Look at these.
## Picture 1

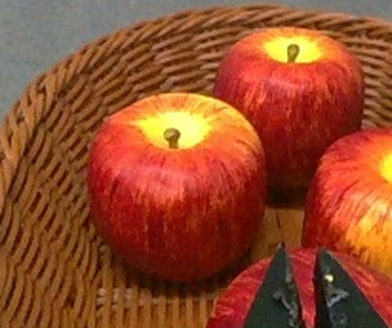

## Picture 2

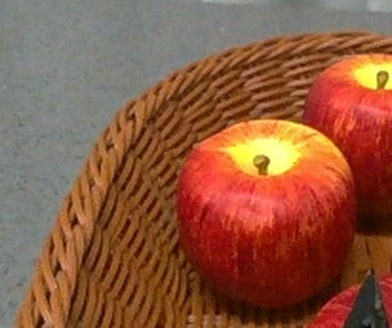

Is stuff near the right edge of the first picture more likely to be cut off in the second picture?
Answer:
yes
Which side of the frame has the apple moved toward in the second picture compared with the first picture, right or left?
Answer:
right
